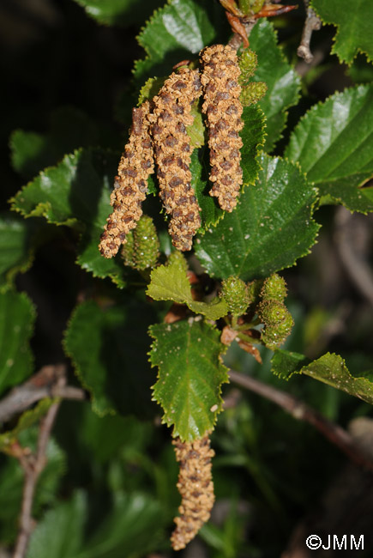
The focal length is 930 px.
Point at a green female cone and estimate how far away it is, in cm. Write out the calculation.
Location: (141, 245)
Endpoints: (137, 269), (147, 215)
Size in pixels = √((147 − 137)² + (269 − 215)²) = 55 px
Physical size ≈ 1.5 cm
Depth = focal length × physical size ÷ size in pixels = 930 × 1.5 ÷ 55 = 25.4 cm
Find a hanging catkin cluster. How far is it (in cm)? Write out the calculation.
Location: (177, 149)
Endpoints: (111, 256), (233, 50)
Size in pixels = √((233 − 111)² + (256 − 50)²) = 239 px
Physical size ≈ 6.0 cm
Depth = focal length × physical size ÷ size in pixels = 930 × 6.0 ÷ 239 = 23.3 cm
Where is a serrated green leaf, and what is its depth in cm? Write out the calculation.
Location: (77, 203)
Endpoints: (62, 161), (120, 285)
Size in pixels = √((120 − 62)² + (285 − 161)²) = 137 px
Physical size ≈ 4.2 cm
Depth = focal length × physical size ÷ size in pixels = 930 × 4.2 ÷ 137 = 28.5 cm
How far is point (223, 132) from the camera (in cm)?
23.2
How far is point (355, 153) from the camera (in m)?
0.286
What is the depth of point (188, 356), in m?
0.265
